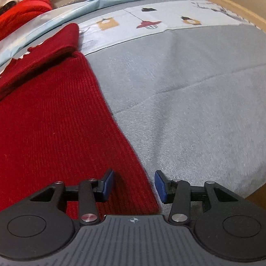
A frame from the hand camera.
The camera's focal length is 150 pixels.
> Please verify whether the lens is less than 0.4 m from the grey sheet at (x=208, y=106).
yes
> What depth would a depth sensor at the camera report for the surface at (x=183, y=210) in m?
0.062 m
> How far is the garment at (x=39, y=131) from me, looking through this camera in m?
0.215 m
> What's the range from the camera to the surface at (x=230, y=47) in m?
0.256 m
